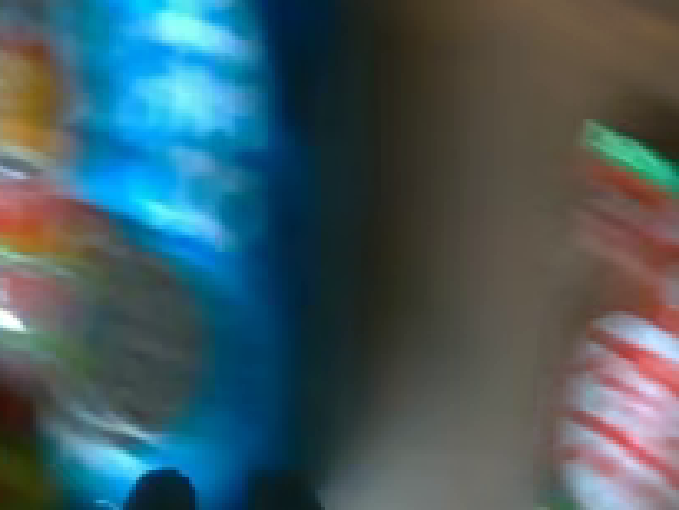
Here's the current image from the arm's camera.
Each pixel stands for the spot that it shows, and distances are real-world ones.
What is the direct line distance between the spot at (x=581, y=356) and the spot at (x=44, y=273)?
Approximately 118mm.

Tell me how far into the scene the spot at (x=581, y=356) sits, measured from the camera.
Approximately 246mm.

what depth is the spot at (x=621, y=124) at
Approximately 238mm.

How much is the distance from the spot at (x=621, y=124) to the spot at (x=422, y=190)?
Approximately 44mm.

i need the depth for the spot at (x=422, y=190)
Approximately 242mm.

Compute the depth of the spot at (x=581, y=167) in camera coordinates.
Approximately 240mm.

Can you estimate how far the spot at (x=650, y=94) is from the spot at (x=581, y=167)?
Approximately 21mm.

